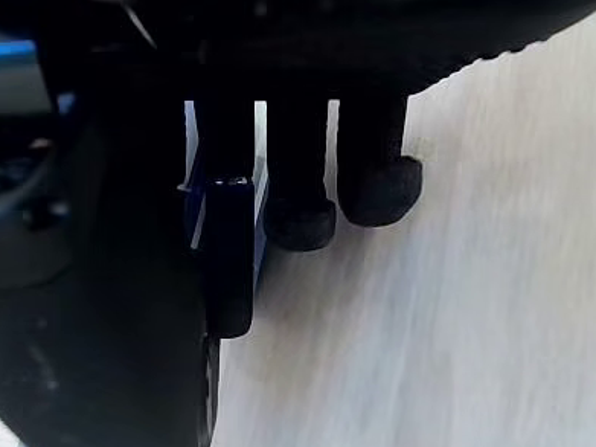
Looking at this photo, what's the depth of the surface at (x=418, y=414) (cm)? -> That's 11.4cm.
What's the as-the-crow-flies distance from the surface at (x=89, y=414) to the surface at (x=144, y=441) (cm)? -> roughly 1.2cm
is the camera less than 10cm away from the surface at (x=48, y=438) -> yes
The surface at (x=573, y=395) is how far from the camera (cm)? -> I'd estimate 9.4cm.
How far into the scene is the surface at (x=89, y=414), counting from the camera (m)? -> 0.065m or so.
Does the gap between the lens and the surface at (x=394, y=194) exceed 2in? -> yes
